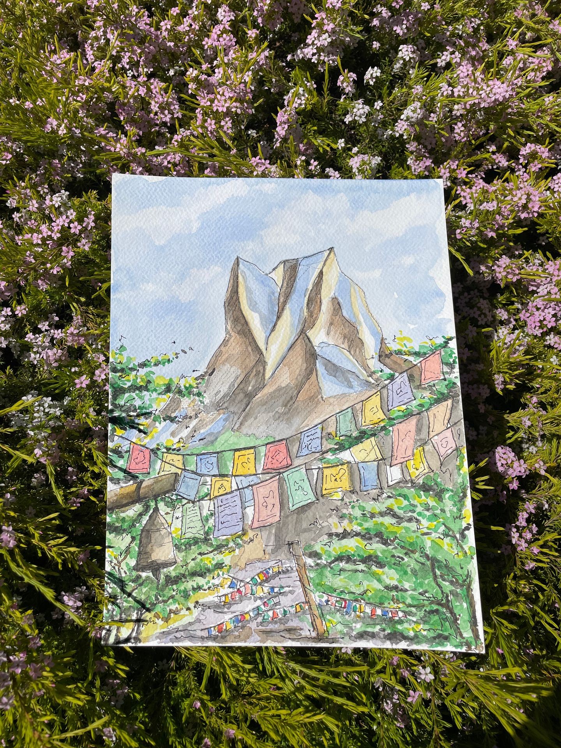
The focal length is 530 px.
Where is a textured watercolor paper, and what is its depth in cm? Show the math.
Pixel: (286, 417)
Endpoints: (260, 182), (309, 645)
Span in pixels = √((309 − 260)² + (645 − 182)²) = 466 px
Actual span ≈ 30.0 cm
Depth = focal length × actual span / span in pixels = 530 × 30.0 / 466 = 34.1 cm
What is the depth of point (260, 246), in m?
0.354
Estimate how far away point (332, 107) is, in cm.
40.9
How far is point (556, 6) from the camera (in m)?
0.416
